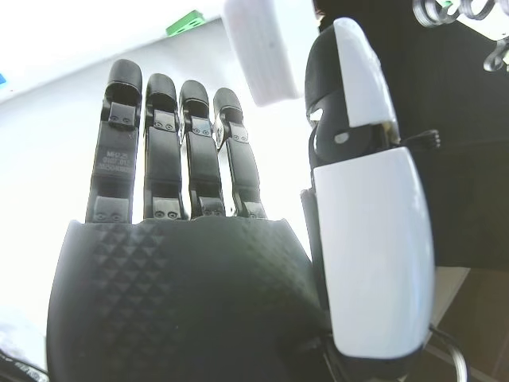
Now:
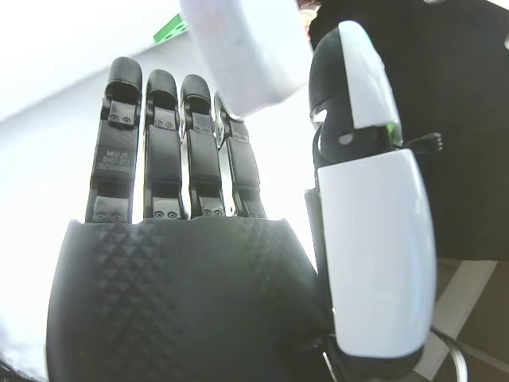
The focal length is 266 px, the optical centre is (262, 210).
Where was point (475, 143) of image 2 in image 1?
[454, 156]
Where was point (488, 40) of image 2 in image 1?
[471, 63]
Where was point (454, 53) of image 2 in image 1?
[440, 72]
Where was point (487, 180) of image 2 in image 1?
[464, 191]
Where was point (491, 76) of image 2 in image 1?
[472, 96]
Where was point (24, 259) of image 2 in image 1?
[17, 237]
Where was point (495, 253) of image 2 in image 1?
[466, 260]
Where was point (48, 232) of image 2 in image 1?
[44, 213]
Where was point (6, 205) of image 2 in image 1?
[4, 183]
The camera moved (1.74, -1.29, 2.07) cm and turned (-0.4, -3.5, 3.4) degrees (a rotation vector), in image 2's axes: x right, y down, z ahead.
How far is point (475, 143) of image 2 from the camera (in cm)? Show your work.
Match in image 1: (454, 156)
Lens distortion: too large to triangulate
Depth by eye ~ 63.7 cm
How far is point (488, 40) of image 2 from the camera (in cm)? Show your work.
Match in image 1: (471, 63)
Lens distortion: too large to triangulate
Depth by eye ~ 52.0 cm
